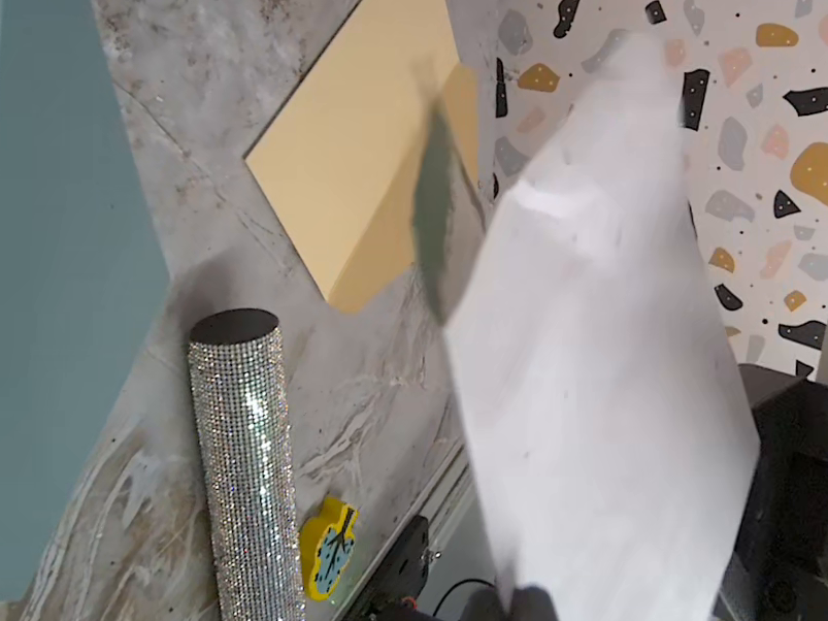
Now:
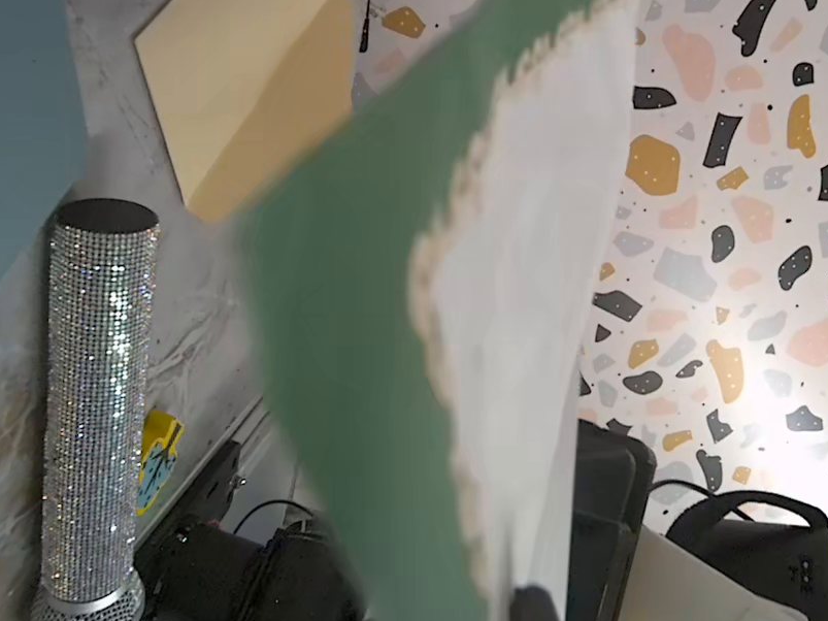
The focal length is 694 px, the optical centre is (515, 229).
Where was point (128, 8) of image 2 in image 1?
[235, 133]
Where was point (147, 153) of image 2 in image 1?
[277, 258]
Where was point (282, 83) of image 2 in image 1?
[411, 165]
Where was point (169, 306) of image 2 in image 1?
[326, 397]
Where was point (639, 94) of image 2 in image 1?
[801, 99]
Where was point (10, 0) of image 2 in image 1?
[115, 151]
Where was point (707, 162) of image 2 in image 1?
out of view
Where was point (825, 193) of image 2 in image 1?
out of view
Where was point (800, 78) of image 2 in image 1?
out of view
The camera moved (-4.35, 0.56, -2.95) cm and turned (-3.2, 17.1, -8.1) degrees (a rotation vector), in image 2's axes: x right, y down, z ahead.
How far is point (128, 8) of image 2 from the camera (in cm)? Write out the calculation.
In image 1: (235, 133)
Lens distortion: small, but non-square pixels can throw off triangulation
Depth by eye ≈ 29.1 cm
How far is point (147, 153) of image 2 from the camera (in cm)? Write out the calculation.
In image 1: (277, 258)
Lens distortion: small
Corrected for the turn = (277, 258) rotated by (3.2, -17.1, 8.1) degrees = (12, 165)
Disparity in x = 12 - 147 = -135 px
Pixels from centre = 12 - 515 = -503 px
Depth = (focal length * move right - pixels from centre * move ahead) / disparity = (694 * (-4.35) - (-503) * (-2.95)) / (-135) = (-3018.9 - 1483.85) / (-135) = -4502.75 / (-135) = 33.4 cm
